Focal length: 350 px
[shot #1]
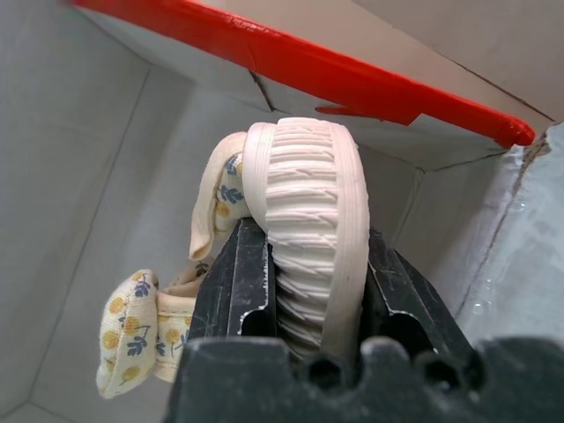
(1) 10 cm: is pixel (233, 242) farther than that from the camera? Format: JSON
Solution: {"value": false}
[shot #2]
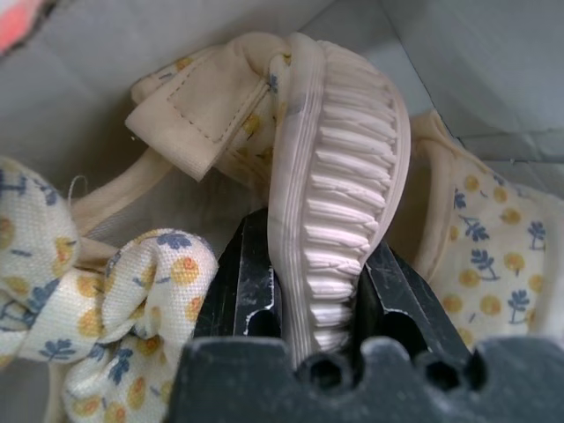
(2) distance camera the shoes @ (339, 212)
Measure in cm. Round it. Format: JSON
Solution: {"value_cm": 7}
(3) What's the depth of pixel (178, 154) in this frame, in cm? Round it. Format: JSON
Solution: {"value_cm": 9}
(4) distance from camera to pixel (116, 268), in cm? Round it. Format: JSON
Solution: {"value_cm": 7}
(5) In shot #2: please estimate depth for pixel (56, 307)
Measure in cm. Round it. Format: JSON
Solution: {"value_cm": 7}
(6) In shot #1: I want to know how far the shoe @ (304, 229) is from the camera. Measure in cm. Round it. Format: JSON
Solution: {"value_cm": 7}
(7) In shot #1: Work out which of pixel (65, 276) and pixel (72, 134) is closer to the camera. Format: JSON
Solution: {"value": "pixel (72, 134)"}
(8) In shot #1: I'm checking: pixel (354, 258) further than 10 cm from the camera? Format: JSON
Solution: {"value": false}
